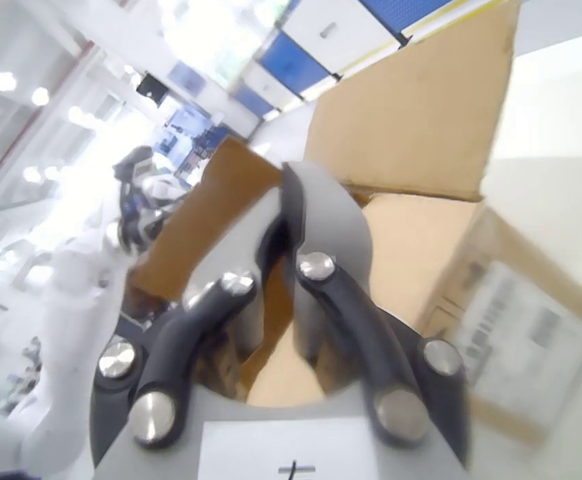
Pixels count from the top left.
Guess how far the box at pixel 419,228 is from the lens. [centimetres] Answer in JSON. -> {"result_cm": 21.0}
How far from the camera would you say the point at 377,102 is (centimetres)? Answer in JSON. -> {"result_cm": 27.9}
Compute the depth of the point at 418,297 in camera coordinates. [centimetres] Answer in JSON. -> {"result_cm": 18.9}
Looking at this photo, what's the depth of the point at 558,24 (centimetres)? Answer in JSON. -> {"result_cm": 148.8}
What's the distance to the point at 492,55 from the camera position (centimetres)? Answer in JSON. -> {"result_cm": 17.2}
For the log: distance between the box at pixel 419,228 and the point at 425,3 (centimetres)? Answer in JSON. -> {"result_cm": 326.8}
Of the two, the point at 514,243 and the point at 131,36, which is closest to the camera? Answer in JSON. -> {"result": "point at 514,243"}
What is the distance between the camera and the point at 425,3 (centimetres)? Answer in JSON. -> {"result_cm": 255.7}
